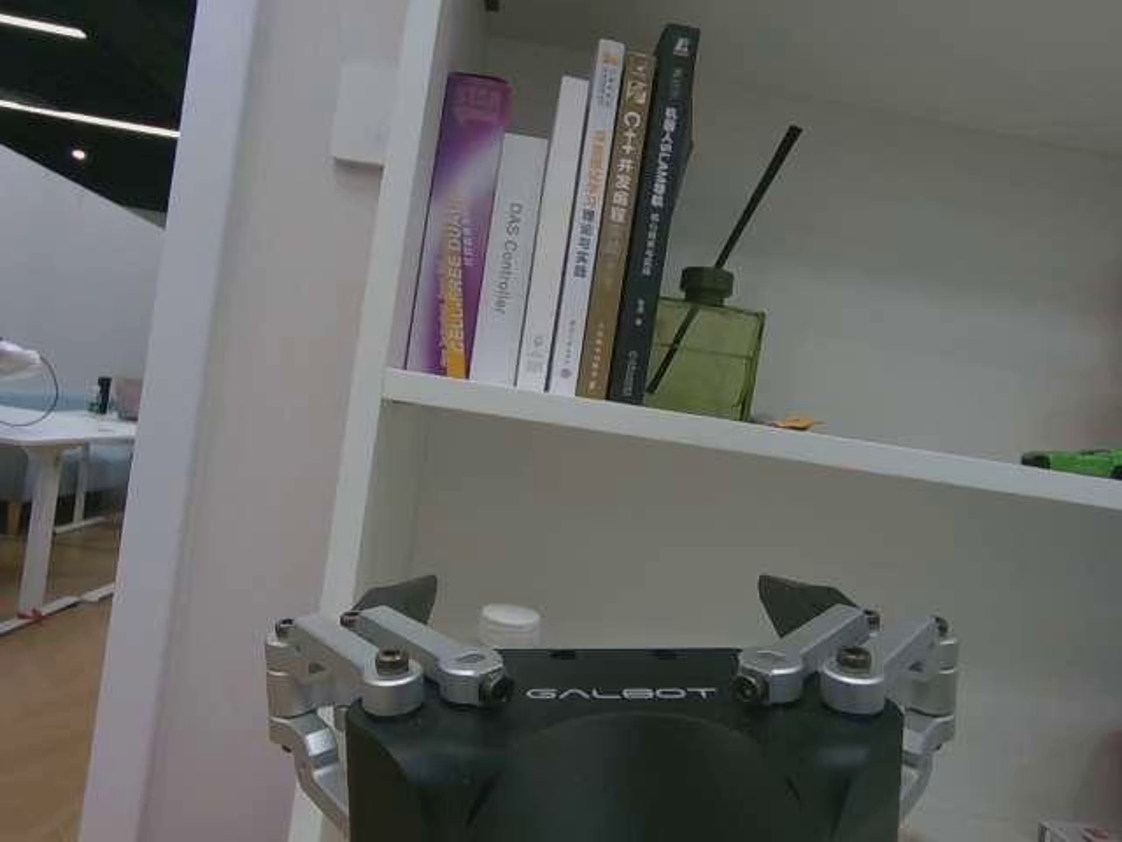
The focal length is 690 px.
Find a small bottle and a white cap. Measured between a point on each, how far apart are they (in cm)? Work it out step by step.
Small bottle: pixel (707, 341), depth ~ 52.5 cm
White cap: pixel (509, 627), depth ~ 42.8 cm
Difference in the image plane ~ 23.7 cm
Depth difference = 52.5 - 42.8 = 9.7 cm
Distance = sqrt(difference in the image plane**2 + depth difference**2) = sqrt(23.7**2 + 9.7**2) = 25.6 cm
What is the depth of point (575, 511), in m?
0.653
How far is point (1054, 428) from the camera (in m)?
0.676
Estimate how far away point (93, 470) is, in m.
4.011
